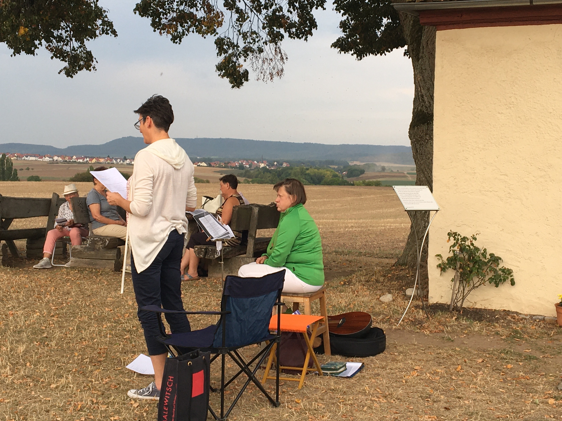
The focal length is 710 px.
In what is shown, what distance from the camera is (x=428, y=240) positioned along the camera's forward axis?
370 inches

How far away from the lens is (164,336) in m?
4.83

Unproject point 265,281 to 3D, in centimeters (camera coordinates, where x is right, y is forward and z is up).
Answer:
(-11, 487, -48)

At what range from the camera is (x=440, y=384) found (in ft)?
18.5

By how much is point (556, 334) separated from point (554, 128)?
86.5 inches

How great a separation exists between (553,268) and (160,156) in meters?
4.92

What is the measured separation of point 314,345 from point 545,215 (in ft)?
10.4

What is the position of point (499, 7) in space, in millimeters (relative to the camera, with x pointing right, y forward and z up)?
(2404, 7773, 2232)

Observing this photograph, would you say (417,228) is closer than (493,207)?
No

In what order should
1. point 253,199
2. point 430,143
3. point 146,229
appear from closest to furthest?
point 146,229 → point 430,143 → point 253,199

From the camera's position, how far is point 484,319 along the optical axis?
7.90 meters

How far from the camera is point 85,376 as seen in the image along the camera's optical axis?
18.8ft

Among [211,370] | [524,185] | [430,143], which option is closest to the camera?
[211,370]

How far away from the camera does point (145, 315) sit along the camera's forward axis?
189 inches

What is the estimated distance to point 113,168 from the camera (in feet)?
24.9

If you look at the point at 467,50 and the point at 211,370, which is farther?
the point at 467,50

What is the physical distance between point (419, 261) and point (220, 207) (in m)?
3.95

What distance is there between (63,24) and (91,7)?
59 centimetres

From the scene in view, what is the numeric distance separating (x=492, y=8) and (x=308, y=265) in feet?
12.4

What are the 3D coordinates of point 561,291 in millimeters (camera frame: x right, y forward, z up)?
(3043, 7754, -884)

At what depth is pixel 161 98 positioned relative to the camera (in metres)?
5.02

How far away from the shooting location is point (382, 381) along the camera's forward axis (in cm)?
572

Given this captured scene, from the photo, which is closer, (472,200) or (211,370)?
(211,370)
